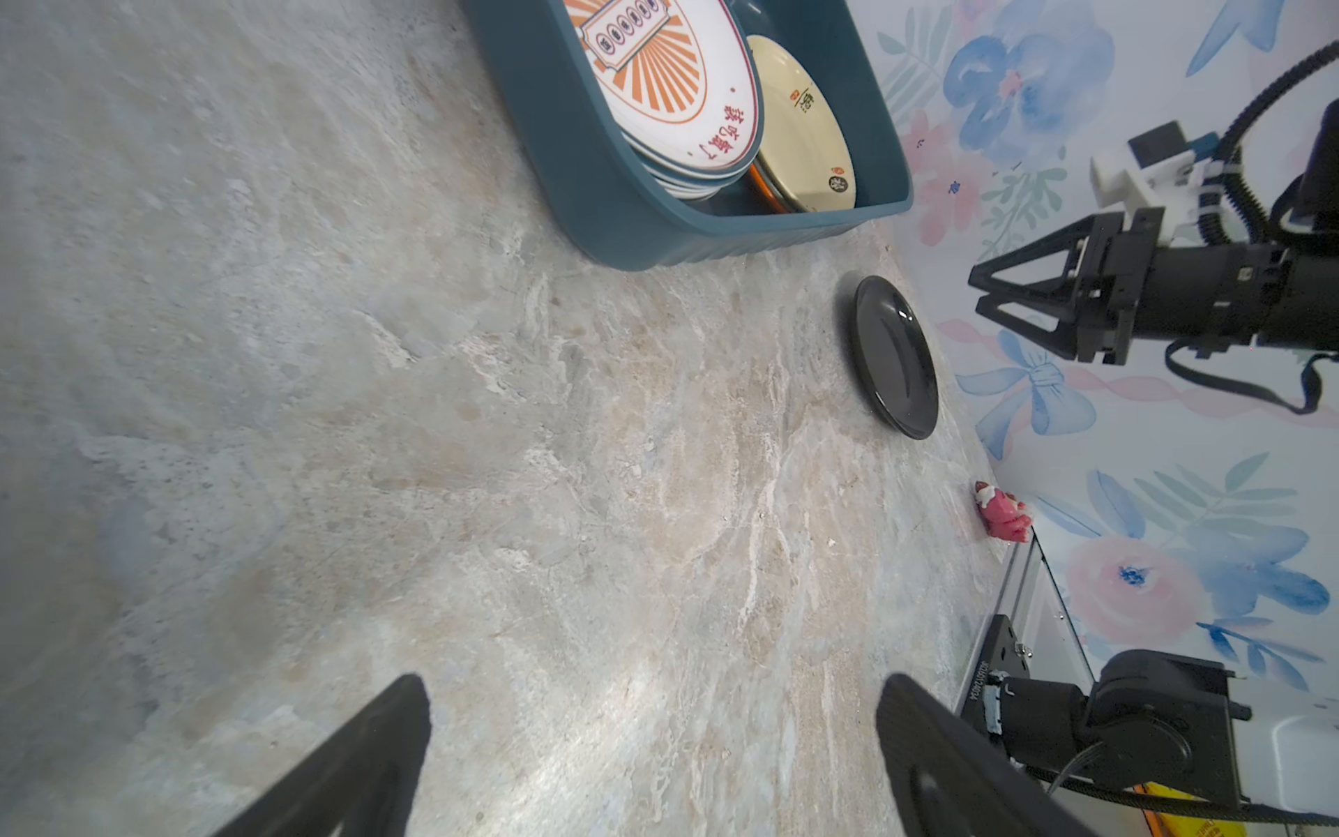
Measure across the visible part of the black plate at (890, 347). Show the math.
Actual size ≈ 14.7 cm
Edge pixels: (866, 278), (919, 438)
Size in the image = √((919 - 866)² + (438 - 278)²) = 169 px
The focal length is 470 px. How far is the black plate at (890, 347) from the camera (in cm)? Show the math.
Depth = focal length · actual size / size in the image = 470 · 14.7 / 169 = 40.9 cm
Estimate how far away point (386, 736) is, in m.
0.075
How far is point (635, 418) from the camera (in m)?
0.246
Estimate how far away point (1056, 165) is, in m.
0.505
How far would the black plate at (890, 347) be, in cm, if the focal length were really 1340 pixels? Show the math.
Depth = focal length · actual size / size in the image = 1340 · 14.7 / 169 = 116.6 cm
